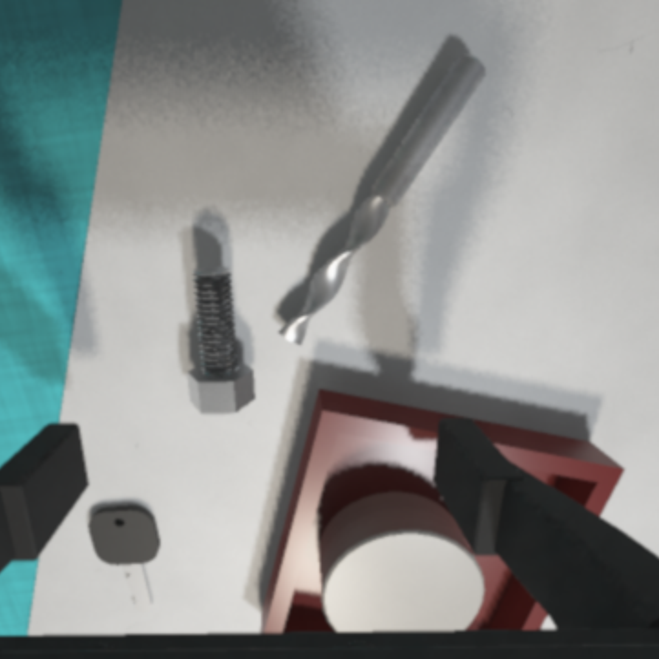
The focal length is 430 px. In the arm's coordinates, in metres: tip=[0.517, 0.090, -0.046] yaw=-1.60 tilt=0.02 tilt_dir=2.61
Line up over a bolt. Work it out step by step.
Bolt: pixel (218, 349)
Spot straight below the gripper: (264, 409)
Error right in the image ≈ -0.013 m
Error up in the image ≈ 0.028 m
Image right, in the arm's axes = (cos(yaw), sin(yaw)) = (cos(-1.60), sin(-1.60)) = (-0.029, -1.000)
Image up, in the arm's axes = (-sin(yaw), cos(yaw)) = (1.000, -0.029)
Move = error right × image right + error up × image up = -0.013 × (-0.029, -1.000) + 0.028 × (1.000, -0.029) = (0.028, 0.012) m
New position = tip + move = (0.517, 0.090) + (0.028, 0.012) = (0.545, 0.102) m
Distance to move = √(0.028² + 0.012²) = 0.030 m
Lined up before the move (within 0.02 m)? 0.030 ≥ 0.02, so no
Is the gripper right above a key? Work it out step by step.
Key: pixel (126, 544)
Spot straight below the gripper: (264, 409)
Error right in the image ≈ -0.055 m
Error up in the image ≈ -0.057 m
Image right, in the arm's axes = (cos(yaw), sin(yaw)) = (cos(-1.60), sin(-1.60)) = (-0.029, -1.000)
Image up, in the arm's axes = (-sin(yaw), cos(yaw)) = (1.000, -0.029)
Move = error right × image right + error up × image up = -0.055 × (-0.029, -1.000) + (-0.057) × (1.000, -0.029) = (-0.055, 0.057) m
New position = tip + move = (0.517, 0.090) + (-0.055, 0.057) = (0.462, 0.147) m
Distance to move = √((-0.055)² + 0.057²) = 0.079 m
Lined up (within 0.02 m)? 0.079 ≥ 0.02, so no
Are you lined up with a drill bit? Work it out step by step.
Drill bit: pixel (391, 185)
Spot straight below the gripper: (264, 409)
Error right in the image ≈ 0.038 m
Error up in the image ≈ 0.074 m
Image right, in the arm's axes = (cos(yaw), sin(yaw)) = (cos(-1.60), sin(-1.60)) = (-0.029, -1.000)
Image up, in the arm's axes = (-sin(yaw), cos(yaw)) = (1.000, -0.029)
Move = error right × image right + error up × image up = 0.038 × (-0.029, -1.000) + 0.074 × (1.000, -0.029) = (0.073, -0.040) m
New position = tip + move = (0.517, 0.090) + (0.073, -0.040) = (0.590, 0.050) m
Distance to move = √(0.073² + (-0.040)²) = 0.083 m
Lined up (within 0.02 m)? 0.083 ≥ 0.02, so no
